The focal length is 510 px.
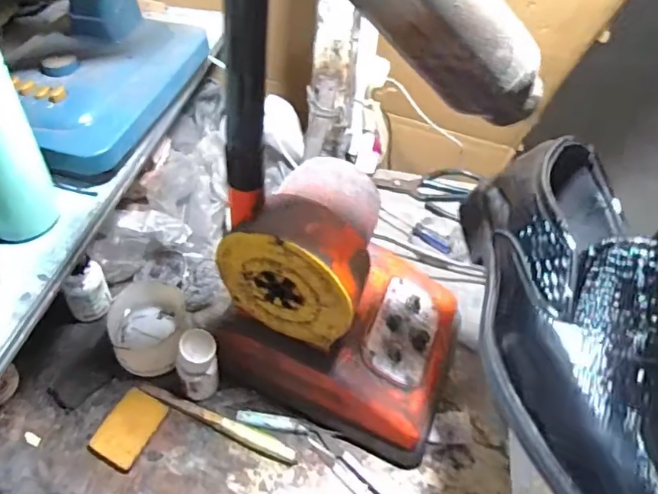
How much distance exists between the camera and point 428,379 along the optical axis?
56.0 cm

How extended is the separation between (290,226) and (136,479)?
0.981 feet

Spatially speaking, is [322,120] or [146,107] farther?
[322,120]

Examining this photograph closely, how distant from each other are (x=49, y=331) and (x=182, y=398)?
189 millimetres

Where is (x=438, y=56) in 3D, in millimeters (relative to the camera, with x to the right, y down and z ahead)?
(66, -119, 322)

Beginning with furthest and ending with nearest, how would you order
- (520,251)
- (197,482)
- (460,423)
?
(460,423) > (197,482) > (520,251)

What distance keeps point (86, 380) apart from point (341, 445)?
283mm

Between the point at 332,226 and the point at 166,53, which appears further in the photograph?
the point at 166,53

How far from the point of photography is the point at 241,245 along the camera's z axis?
0.45m

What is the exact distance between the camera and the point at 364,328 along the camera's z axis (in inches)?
21.56

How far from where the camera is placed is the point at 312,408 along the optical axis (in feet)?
1.83

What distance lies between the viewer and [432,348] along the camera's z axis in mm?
575

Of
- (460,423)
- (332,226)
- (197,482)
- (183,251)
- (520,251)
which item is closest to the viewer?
(520,251)

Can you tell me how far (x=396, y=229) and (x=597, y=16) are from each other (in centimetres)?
35.5

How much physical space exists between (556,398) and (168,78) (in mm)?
474

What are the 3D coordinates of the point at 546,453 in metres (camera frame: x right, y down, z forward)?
(0.114, 0.109, 0.333)

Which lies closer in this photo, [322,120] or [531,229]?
[531,229]

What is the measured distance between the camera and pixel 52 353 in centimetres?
58.6

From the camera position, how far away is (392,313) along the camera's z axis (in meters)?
0.57

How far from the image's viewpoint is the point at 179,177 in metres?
0.67

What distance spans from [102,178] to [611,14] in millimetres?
632

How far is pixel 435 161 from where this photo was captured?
854 millimetres

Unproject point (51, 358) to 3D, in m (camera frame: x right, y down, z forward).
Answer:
(-0.327, 0.133, 0.581)
